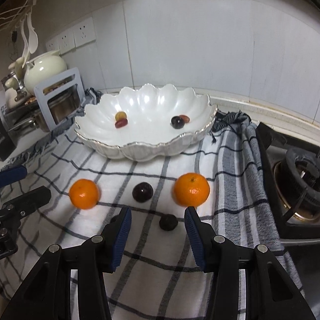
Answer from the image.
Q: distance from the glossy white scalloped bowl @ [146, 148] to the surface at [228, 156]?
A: About 14.4 cm
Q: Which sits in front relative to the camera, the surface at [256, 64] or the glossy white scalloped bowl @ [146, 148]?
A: The glossy white scalloped bowl @ [146, 148]
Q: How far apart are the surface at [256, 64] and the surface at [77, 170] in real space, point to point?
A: About 47.8 cm
